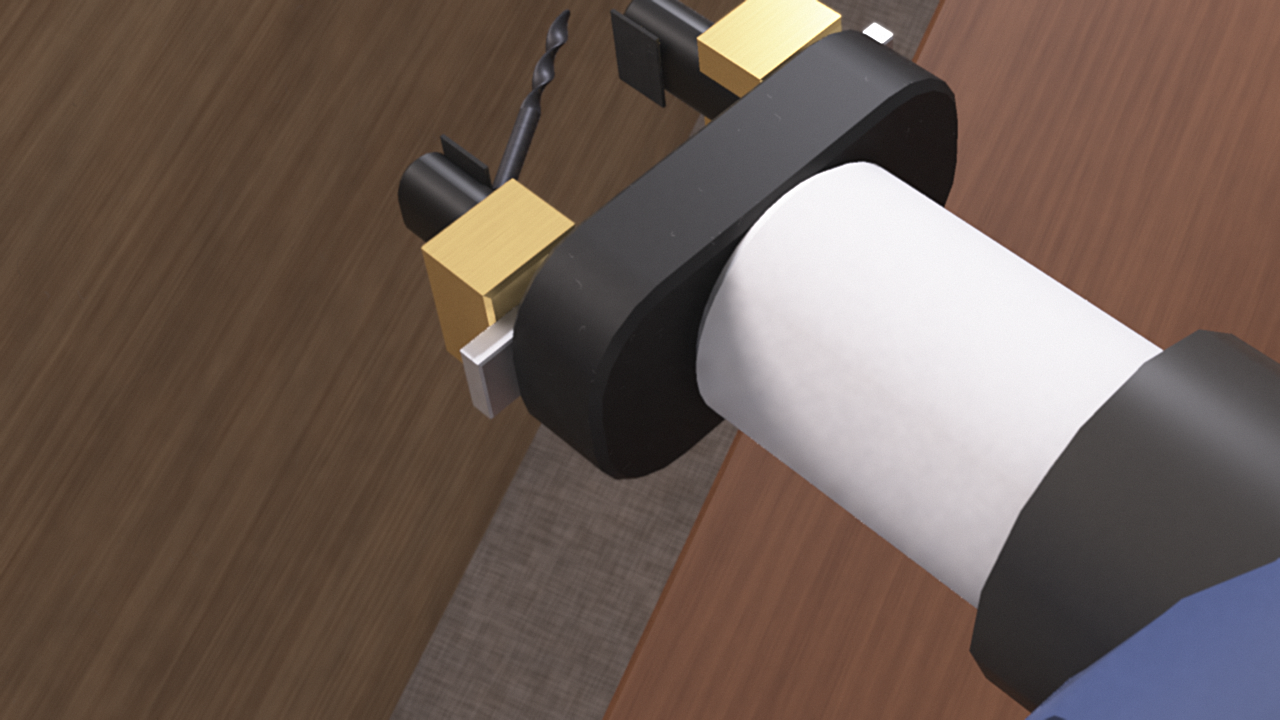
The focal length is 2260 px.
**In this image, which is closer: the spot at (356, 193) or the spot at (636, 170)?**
The nearer one is the spot at (356, 193).

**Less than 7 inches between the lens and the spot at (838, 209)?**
Nope

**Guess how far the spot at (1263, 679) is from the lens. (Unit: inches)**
That's 13.0 inches.

